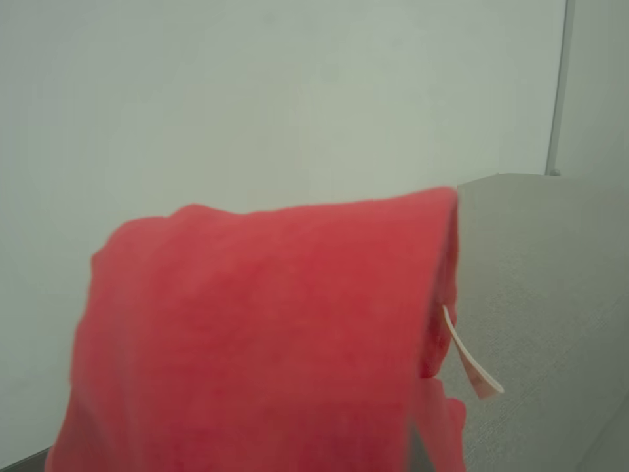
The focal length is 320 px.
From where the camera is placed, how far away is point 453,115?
0.88 meters

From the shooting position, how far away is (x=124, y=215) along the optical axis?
57.7cm

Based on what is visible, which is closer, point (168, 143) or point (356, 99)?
point (168, 143)

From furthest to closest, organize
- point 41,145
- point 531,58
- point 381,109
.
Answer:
point 531,58
point 381,109
point 41,145

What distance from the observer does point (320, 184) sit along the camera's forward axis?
29.30 inches

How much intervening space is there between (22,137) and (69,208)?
11.6 cm

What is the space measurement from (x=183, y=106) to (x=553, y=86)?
47.76 inches

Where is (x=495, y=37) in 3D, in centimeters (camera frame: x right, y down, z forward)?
(49.7, -54.8, 87.6)

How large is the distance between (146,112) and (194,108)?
0.08 metres

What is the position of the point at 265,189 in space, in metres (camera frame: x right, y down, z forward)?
(-0.101, -0.098, 0.686)

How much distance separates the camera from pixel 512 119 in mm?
1022

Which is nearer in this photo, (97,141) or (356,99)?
(97,141)

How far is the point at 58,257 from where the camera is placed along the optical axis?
1.786 ft

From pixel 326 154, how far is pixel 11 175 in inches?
21.52

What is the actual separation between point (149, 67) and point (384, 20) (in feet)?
1.60

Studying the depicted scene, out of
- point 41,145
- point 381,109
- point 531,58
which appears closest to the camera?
point 41,145

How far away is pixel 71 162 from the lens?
520mm

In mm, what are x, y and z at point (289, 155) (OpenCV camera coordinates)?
(-52, -169, 690)

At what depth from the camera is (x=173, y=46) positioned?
0.54m

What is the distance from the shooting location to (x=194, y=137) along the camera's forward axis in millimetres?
596

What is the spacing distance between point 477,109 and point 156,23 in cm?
83.0

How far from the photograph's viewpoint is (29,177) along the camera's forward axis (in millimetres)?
498

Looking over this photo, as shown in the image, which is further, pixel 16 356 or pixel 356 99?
pixel 356 99
